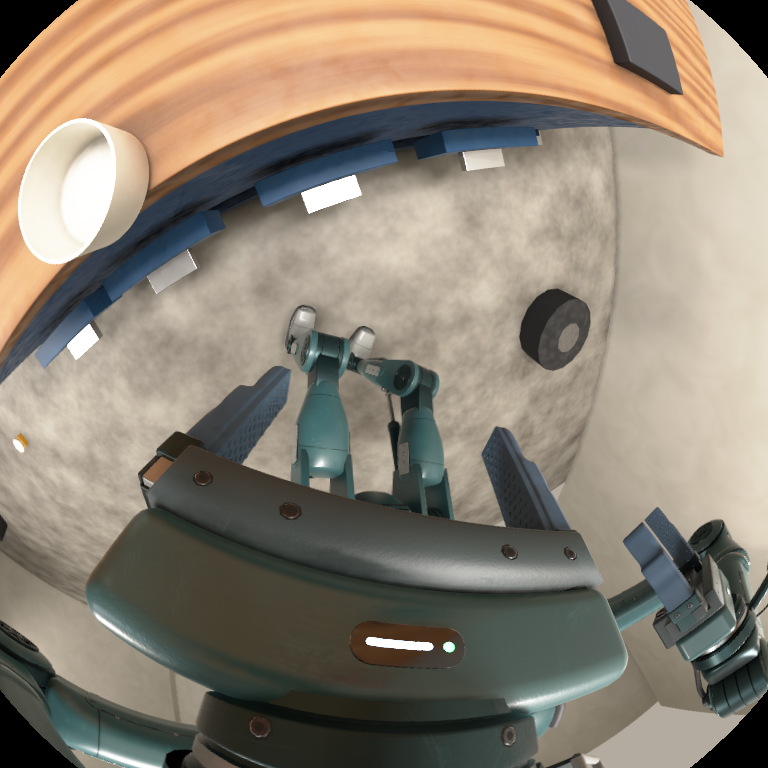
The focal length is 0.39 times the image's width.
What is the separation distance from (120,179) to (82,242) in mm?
93

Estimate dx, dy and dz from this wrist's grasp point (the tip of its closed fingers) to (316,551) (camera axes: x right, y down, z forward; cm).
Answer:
(-1.7, 1.5, -10.4)

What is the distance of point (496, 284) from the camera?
1.265 meters

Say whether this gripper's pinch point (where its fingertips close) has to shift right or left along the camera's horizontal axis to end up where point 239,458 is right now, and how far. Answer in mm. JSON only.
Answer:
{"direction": "left", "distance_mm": 58}

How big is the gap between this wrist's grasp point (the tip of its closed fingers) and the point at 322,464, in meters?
0.415

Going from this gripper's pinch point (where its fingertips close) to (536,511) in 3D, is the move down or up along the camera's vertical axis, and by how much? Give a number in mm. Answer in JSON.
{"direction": "down", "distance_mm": 31}

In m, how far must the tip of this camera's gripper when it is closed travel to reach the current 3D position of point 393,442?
0.666

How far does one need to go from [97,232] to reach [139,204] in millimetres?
49

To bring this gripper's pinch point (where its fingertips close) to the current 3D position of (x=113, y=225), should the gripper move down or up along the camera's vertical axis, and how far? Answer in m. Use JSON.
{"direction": "up", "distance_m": 0.122}

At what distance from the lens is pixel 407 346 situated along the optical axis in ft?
4.315

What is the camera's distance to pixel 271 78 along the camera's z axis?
12.2 cm

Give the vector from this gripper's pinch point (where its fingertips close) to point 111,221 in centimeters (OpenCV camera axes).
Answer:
(-18.1, -12.2, -3.9)

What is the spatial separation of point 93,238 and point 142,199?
5.5 centimetres

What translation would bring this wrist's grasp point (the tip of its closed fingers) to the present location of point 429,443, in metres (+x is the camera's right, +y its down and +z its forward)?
(0.102, 0.123, 0.527)

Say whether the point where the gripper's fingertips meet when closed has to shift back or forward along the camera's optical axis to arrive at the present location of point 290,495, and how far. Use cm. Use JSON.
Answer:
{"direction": "back", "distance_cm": 9.4}

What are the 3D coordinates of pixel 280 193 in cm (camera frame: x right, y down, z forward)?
(-22.2, -40.8, 51.7)

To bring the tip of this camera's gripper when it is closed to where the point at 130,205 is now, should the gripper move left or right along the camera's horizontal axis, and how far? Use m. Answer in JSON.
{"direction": "left", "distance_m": 0.180}

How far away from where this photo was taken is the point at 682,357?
1.135m

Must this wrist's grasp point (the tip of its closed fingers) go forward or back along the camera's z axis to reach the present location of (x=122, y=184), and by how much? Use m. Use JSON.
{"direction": "back", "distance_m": 0.050}

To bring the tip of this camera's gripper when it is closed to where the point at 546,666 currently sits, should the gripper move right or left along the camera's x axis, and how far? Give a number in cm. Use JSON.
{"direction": "right", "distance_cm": 2.5}
